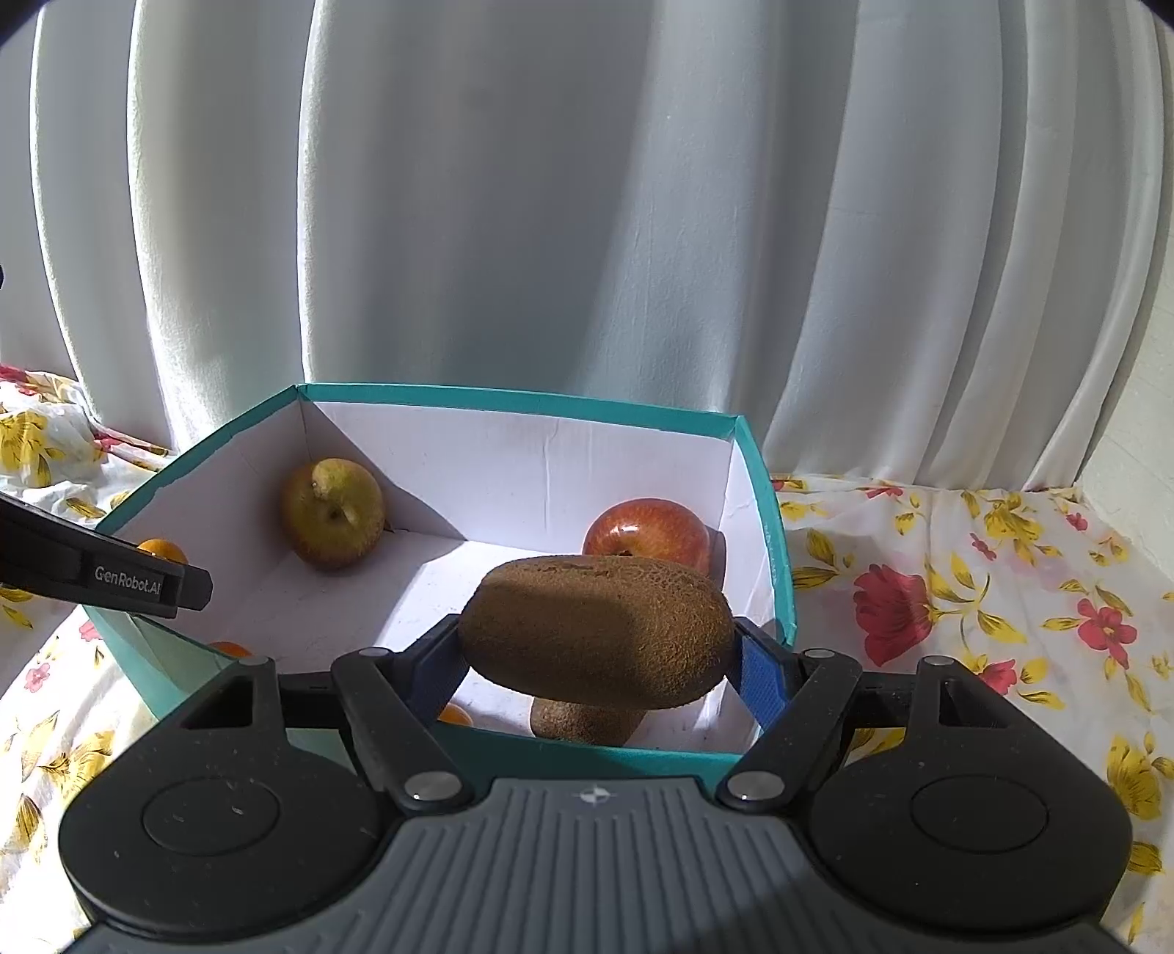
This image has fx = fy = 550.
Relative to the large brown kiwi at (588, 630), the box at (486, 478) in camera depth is farther.
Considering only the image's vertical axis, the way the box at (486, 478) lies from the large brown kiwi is up.
